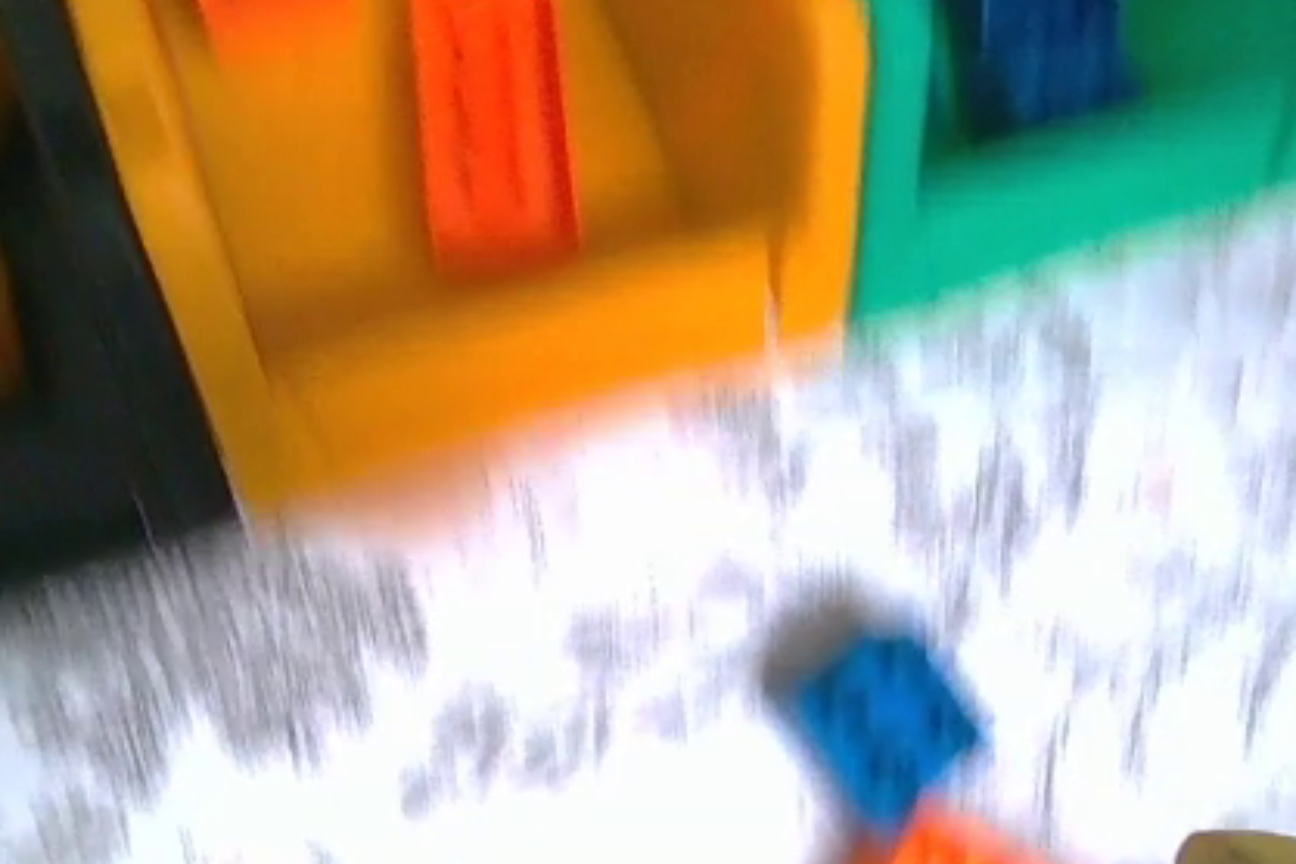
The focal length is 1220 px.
In the camera's frame, moving the blue brick at pixel (x=881, y=713) to where the orange-yellow bin at pixel (x=293, y=371) is takes 10.8 cm to the left, 6.5 cm up and 3.3 cm back.
For the blue brick at pixel (x=881, y=713) to get to the black bin at pixel (x=76, y=234), it must be dragged across the image to the left.
Toward the blue brick at pixel (x=881, y=713), the black bin at pixel (x=76, y=234) must move in the image in this vertical direction: down.
